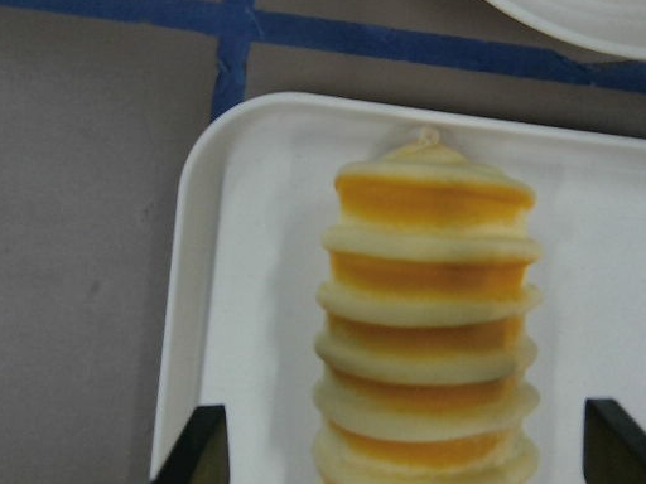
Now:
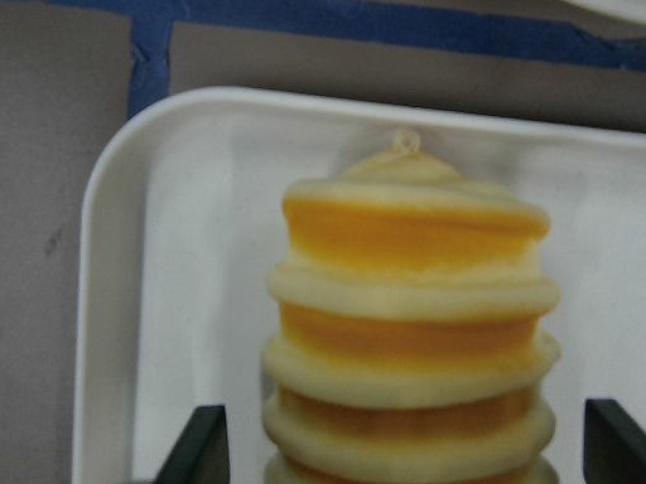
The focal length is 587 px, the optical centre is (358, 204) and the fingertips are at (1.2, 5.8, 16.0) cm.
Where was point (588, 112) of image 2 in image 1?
[566, 118]
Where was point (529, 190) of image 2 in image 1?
[520, 176]
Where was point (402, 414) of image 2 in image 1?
[426, 332]
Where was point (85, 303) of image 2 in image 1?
[177, 257]
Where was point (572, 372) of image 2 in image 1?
[550, 318]
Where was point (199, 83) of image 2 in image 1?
[271, 89]
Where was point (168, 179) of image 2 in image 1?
[241, 164]
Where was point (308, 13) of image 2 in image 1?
[354, 37]
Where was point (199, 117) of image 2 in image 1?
[270, 116]
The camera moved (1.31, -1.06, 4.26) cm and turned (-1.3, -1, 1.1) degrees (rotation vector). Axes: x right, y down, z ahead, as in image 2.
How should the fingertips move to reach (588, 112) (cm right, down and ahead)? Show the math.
In image 1: (566, 118)
Lens distortion: small
With the camera's turn undone = (566, 118) rotated by (1.3, 1, -1.1) degrees = (577, 100)
Disparity in y = 100 - 112 = -12 px
Pixels from centre = 100 - 204 = -104 px
Depth = (focal length * move down - pixels from centre * move ahead) / disparity = (587 * (-1.06) - (-104) * 4.26) / (-12) = (-622.22 - (-443.04)) / (-12) = -179.18 / (-12) = 14.9 cm
Right of the camera = (x - centre x) * depth / focal length = (588 - 358) * 14.9 / 587 = 5.8 cm
Down from the camera = (y - centre y) * depth / focal length = (112 - 204) * 14.9 / 587 = -2.3 cm
From the fingertips = (right, down, depth) - fingertips = (5.8, -2.3, 14.9) - (1.2, 5.8, 16.0) = (4.6, -8.1, -1.1) cm
Between the fingers? no
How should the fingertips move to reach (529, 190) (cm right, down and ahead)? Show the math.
In image 1: (520, 176)
Lens distortion: small
With the camera's turn undone = (520, 176) rotated by (1.3, 1, -1.1) degrees = (531, 159)
Disparity in y = 159 - 190 = -31 px
Pixels from centre = 159 - 204 = -45 px
Depth = (focal length * move down - pixels from centre * move ahead) / disparity = (587 * (-1.06) - (-45) * 4.26) / (-31) = (-622.22 - (-191.7)) / (-31) = -430.52 / (-31) = 13.9 cm
Right of the camera = (x - centre x) * depth / focal length = (529 - 358) * 13.9 / 587 = 4.0 cm
Down from the camera = (y - centre y) * depth / focal length = (190 - 204) * 13.9 / 587 = -0.3 cm
From the fingertips = (right, down, depth) - fingertips = (4.0, -0.3, 13.9) - (1.2, 5.8, 16.0) = (2.8, -6.1, -2.1) cm
Between the fingers? no
